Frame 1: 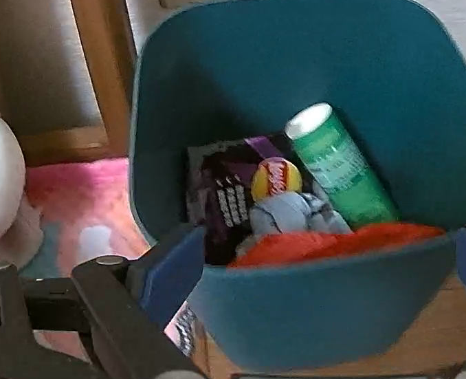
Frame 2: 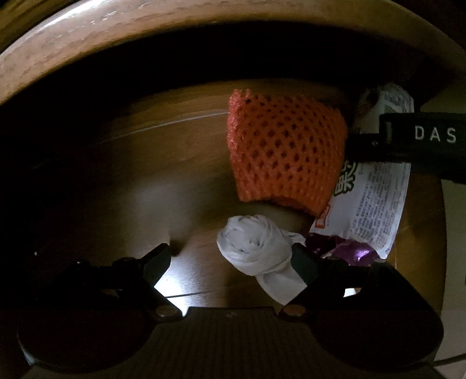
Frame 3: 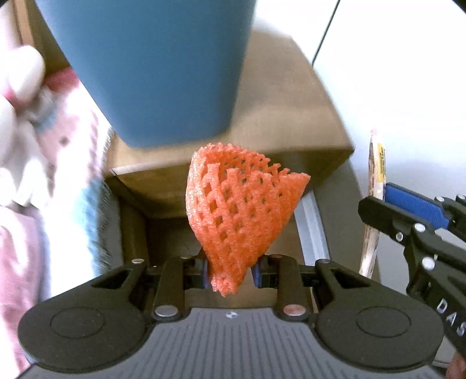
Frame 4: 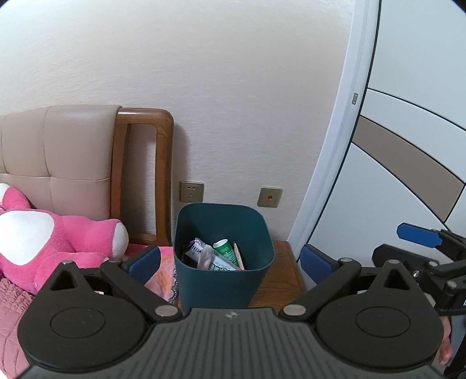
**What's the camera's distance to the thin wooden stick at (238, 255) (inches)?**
26.1

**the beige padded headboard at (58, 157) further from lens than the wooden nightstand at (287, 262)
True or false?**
False.

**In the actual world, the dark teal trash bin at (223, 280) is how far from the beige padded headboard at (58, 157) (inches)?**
25.2

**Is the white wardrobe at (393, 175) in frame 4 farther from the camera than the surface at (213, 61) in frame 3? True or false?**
True.

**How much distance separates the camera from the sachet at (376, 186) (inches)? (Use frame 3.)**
5.3

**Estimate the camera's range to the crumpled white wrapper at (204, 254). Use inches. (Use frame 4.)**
23.7

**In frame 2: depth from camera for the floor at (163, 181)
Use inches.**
6.5

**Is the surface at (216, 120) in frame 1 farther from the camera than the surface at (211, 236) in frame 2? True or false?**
True.

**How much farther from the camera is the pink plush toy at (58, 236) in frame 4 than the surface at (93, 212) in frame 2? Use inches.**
14.2

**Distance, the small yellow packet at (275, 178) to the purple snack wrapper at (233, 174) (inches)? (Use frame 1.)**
1.6

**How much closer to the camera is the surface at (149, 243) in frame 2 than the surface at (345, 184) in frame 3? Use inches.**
14.8

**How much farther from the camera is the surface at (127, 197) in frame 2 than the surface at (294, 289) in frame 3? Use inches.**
3.6

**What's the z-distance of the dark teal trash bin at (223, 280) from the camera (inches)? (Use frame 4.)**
19.0

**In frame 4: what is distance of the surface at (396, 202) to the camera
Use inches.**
16.6

